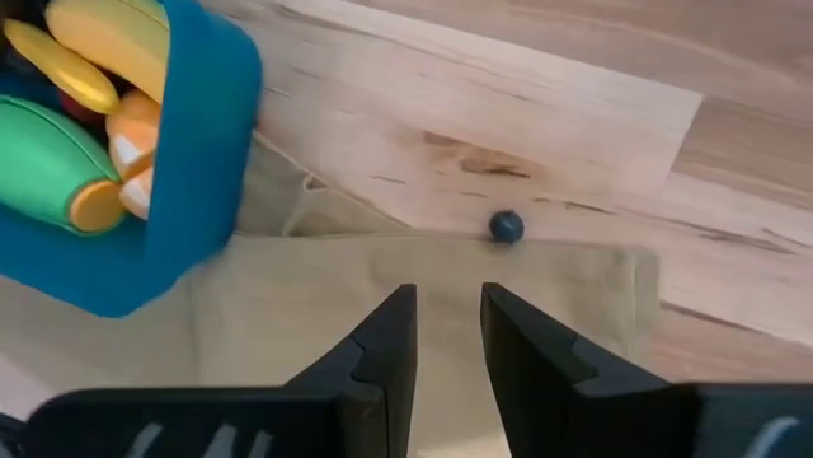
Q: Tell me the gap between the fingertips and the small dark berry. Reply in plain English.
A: Right now, the small dark berry is 3 inches from the gripper tips.
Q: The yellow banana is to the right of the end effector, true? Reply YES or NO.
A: NO
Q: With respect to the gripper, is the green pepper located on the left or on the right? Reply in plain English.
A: From the hand's current position, the green pepper is to the left.
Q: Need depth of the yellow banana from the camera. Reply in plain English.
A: In camera coordinates, the yellow banana has a depth of 7 inches.
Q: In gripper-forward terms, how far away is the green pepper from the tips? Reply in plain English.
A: The approach-axis offset between the TCP and the green pepper is 3 inches.
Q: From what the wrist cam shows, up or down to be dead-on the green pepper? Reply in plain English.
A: In the camera picture, the vertical way to aim at the green pepper is up.
